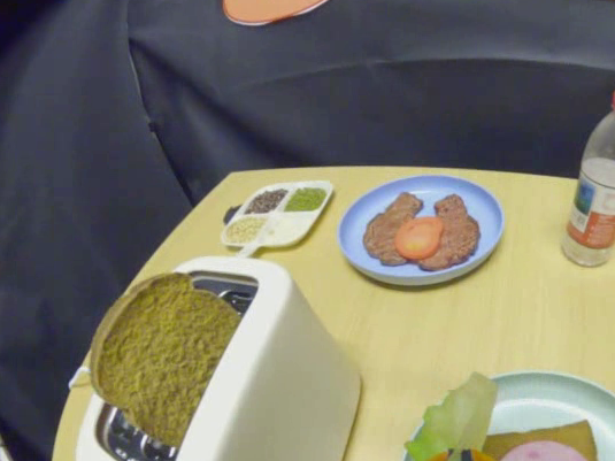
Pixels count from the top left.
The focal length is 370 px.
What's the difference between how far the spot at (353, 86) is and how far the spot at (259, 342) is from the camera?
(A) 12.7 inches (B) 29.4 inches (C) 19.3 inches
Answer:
(C) 19.3 inches
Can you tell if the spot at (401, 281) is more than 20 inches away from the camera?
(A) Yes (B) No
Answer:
(B) No
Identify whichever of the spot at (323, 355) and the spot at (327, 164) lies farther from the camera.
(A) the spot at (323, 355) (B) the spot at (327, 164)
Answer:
(B) the spot at (327, 164)
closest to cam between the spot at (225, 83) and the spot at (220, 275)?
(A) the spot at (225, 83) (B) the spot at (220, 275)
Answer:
(B) the spot at (220, 275)
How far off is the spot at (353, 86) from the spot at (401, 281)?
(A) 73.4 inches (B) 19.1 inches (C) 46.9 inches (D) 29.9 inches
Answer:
(B) 19.1 inches
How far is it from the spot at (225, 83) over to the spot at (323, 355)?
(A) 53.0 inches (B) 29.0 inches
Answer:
(B) 29.0 inches
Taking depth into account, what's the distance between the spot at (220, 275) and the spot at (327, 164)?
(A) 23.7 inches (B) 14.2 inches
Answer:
(A) 23.7 inches
